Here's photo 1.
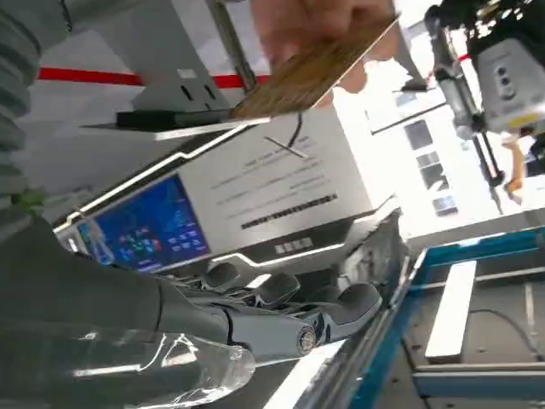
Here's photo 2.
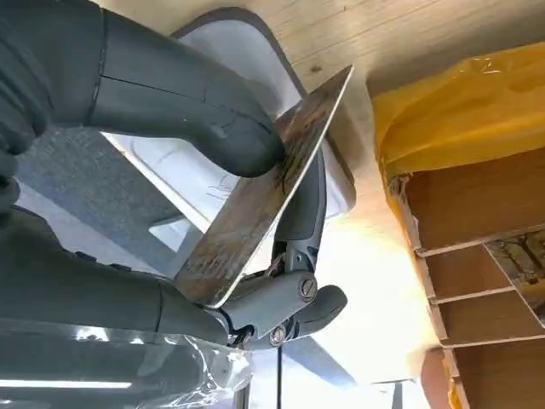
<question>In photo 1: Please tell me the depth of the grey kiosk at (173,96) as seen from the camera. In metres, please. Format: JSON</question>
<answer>{"estimate_m": 0.98}</answer>
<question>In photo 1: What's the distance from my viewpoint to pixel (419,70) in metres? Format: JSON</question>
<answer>{"estimate_m": 3.27}</answer>
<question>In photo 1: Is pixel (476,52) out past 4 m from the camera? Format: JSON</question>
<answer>{"estimate": false}</answer>
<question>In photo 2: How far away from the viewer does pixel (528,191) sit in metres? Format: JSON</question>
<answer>{"estimate_m": 0.14}</answer>
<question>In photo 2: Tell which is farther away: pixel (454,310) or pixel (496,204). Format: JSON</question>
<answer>{"estimate": "pixel (454,310)"}</answer>
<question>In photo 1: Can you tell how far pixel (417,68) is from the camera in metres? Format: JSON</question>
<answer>{"estimate_m": 3.28}</answer>
